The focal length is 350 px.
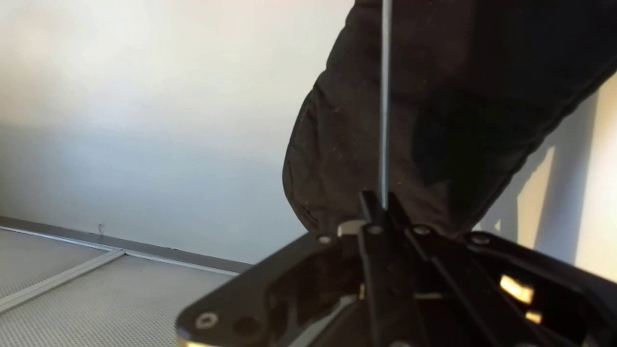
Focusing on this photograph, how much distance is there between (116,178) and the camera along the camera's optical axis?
54.5 cm

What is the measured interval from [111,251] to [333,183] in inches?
17.33

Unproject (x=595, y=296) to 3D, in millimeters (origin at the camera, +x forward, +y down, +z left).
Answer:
(92, 32, -74)

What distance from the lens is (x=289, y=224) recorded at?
0.501 meters

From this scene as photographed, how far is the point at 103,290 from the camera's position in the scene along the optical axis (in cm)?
42.0

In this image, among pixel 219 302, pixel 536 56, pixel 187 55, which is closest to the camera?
pixel 219 302

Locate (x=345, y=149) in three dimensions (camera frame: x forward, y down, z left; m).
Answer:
(0.212, -0.015, -0.021)

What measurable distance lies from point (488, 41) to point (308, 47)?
1.040ft

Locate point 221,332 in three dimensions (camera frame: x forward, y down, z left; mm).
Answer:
(82, 37, 21)

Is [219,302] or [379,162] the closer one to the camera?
[219,302]

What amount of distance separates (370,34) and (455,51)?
0.152 feet

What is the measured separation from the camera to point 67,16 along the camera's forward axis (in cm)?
52.1

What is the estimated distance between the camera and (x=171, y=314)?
387mm

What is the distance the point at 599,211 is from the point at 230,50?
1.479 feet

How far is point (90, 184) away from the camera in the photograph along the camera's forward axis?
0.555 m

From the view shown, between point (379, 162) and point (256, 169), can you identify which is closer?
point (379, 162)

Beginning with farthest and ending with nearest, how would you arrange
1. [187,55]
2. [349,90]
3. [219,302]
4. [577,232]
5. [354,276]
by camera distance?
[187,55]
[577,232]
[349,90]
[354,276]
[219,302]

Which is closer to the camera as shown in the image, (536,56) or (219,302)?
(219,302)

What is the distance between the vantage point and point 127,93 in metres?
0.518

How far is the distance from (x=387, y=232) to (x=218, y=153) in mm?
415

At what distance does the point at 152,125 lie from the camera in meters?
0.519

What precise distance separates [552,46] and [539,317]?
12.6 centimetres

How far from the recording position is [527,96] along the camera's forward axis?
171mm
